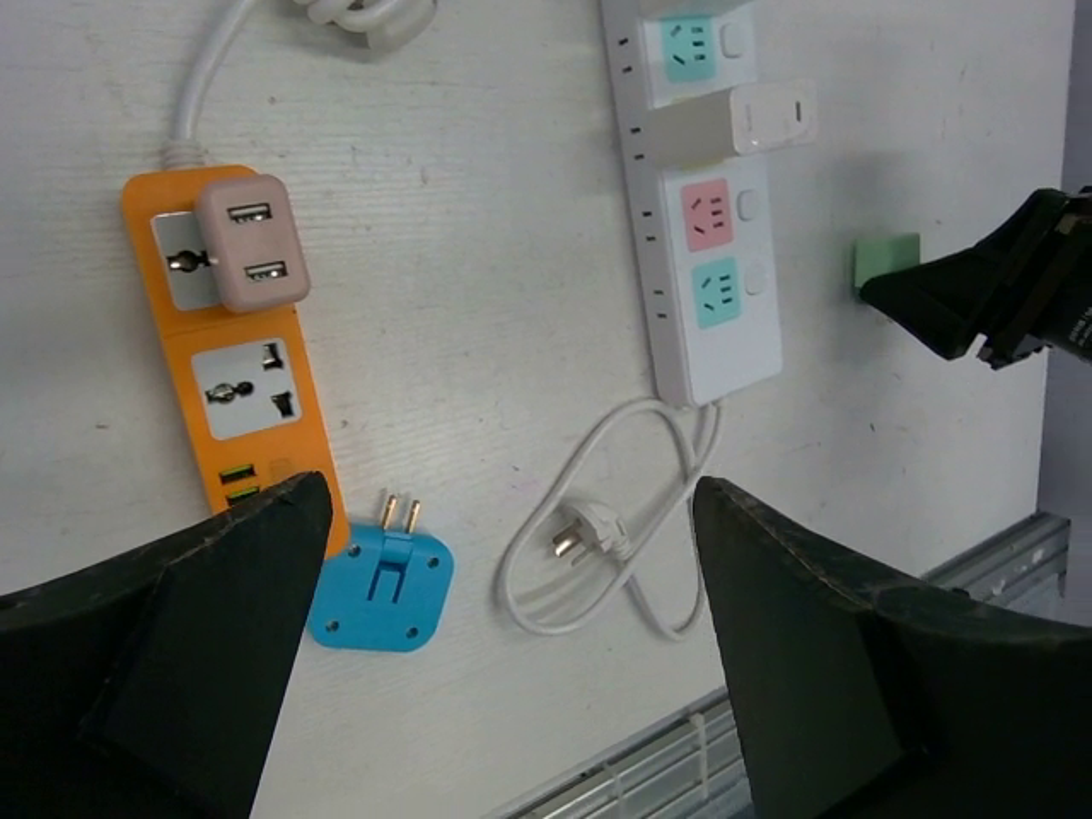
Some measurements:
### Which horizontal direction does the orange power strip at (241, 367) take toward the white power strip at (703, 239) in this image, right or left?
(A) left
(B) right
B

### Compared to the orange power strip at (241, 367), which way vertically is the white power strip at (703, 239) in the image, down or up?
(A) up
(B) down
A

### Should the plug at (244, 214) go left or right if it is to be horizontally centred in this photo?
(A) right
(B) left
A

